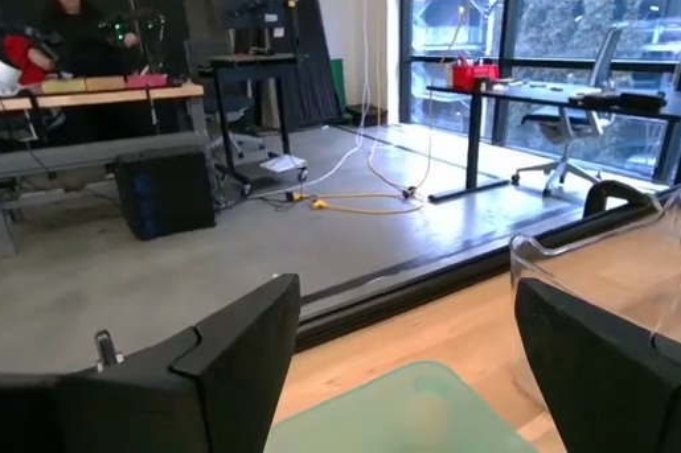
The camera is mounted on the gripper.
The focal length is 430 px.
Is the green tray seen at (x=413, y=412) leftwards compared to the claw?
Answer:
No.
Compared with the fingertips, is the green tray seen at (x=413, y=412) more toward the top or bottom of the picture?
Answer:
Bottom.
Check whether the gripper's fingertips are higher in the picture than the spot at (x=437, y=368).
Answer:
Yes.
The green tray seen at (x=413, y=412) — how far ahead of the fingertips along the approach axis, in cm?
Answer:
7.8 cm.
